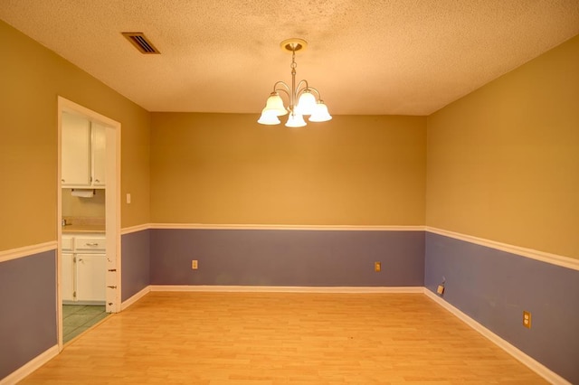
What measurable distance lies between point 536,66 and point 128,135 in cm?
417

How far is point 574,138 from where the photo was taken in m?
2.10

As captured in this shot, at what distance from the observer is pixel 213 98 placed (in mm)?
3553

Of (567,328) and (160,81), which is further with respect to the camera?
(160,81)

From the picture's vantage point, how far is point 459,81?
9.68 feet

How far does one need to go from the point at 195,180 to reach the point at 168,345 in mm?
2182

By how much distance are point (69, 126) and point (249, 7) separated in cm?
308

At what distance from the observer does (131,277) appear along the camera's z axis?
3699 millimetres

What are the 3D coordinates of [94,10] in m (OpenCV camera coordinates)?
(-1.21, -1.13, 1.84)

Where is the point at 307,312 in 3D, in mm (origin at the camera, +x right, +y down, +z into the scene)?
(205, 1390, 3438)

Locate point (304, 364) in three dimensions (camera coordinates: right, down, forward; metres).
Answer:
(0.12, 1.38, 2.38)

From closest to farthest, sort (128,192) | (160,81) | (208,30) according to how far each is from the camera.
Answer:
(208,30), (160,81), (128,192)

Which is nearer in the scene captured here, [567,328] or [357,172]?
[567,328]

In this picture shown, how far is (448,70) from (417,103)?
3.20ft

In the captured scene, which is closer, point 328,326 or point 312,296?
point 328,326

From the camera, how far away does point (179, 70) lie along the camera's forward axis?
2.74 m

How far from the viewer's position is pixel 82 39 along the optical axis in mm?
2203

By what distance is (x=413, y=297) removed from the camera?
399cm

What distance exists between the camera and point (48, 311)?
2.39 m

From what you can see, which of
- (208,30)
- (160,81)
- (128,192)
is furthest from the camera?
(128,192)

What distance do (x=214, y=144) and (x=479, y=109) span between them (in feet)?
10.6

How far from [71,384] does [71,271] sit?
68.8 inches

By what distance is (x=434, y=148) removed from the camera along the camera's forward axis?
402 centimetres
